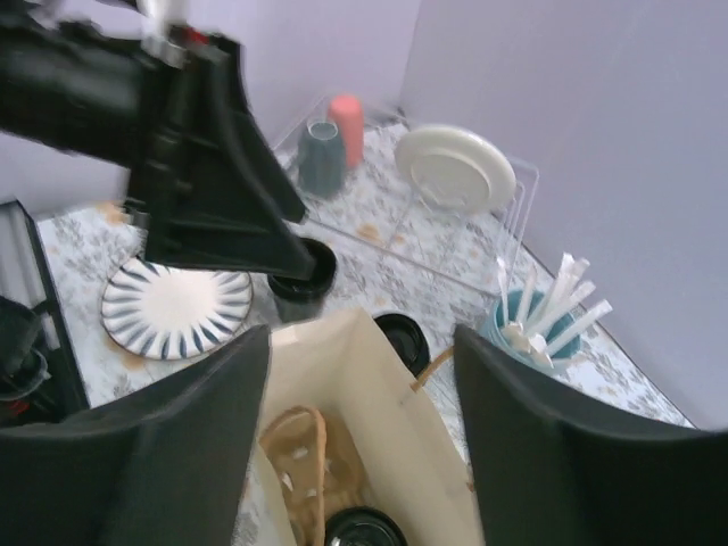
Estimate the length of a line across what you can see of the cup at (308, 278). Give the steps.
Actual span ≈ 11.2 cm
Opposite edges: (278, 312), (333, 252)
Span in the image = sqrt((333 - 278)^2 + (312 - 252)^2) = 81 px
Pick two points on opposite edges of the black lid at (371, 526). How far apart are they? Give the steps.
Actual span ≈ 6.4 cm
Opposite edges: (327, 526), (397, 526)
Span in the image = 397 - 327 = 70 px
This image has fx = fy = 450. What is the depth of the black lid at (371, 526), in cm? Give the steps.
Depth = focal length * actual span / span in the image = 450 * 6.4 / 70 = 41.1 cm
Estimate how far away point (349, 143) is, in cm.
77.6
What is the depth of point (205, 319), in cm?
62.1
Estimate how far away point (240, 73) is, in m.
0.288
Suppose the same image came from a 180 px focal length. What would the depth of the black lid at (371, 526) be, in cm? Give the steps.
Depth = focal length * actual span / span in the image = 180 * 6.4 / 70 = 16.5 cm
